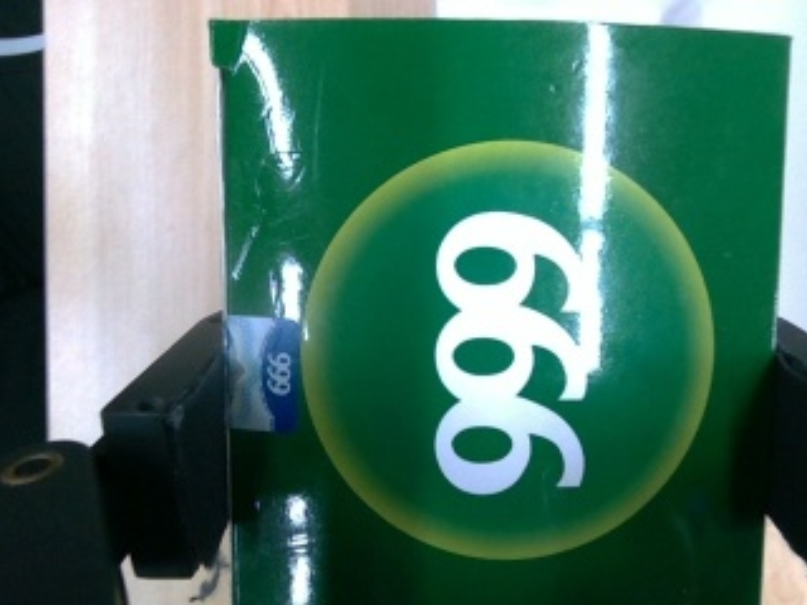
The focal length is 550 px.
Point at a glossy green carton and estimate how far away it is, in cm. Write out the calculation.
Location: (500, 190)
Opposite edges: (228, 312), (772, 312)
Apparent span = 772 - 228 = 544 px
Physical span ≈ 7.7 cm
Depth = focal length · physical span / apparent span = 550 · 7.7 / 544 = 7.8 cm
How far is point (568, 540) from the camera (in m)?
0.079
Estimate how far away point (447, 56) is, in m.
0.073
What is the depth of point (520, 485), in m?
0.078
